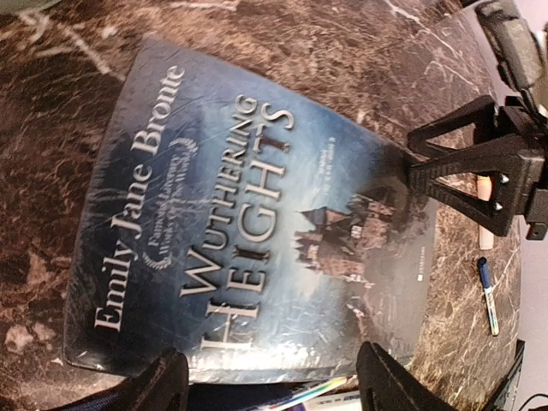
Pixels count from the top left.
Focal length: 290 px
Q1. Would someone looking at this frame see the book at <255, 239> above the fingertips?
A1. Yep.

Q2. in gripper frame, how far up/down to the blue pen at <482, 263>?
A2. The gripper's vertical error to the blue pen at <482, 263>, expressed in its own frame, is 0.079 metres down.

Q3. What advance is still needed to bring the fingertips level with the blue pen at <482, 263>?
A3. The forward offset of the blue pen at <482, 263> from the gripper's fingertips along the approach axis is 0.155 metres.

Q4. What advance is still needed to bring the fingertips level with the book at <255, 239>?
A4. The forward offset of the book at <255, 239> from the gripper's fingertips along the approach axis is 0.049 metres.

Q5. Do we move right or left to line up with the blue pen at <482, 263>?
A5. The side of the gripper that the blue pen at <482, 263> is on is the right.

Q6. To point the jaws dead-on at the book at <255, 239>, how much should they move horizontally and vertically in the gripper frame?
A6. To line the gripper up with the book at <255, 239> in its own frame, it should move 0.008 metres left and 0.021 metres up.

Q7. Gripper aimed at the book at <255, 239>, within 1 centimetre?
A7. Nope.

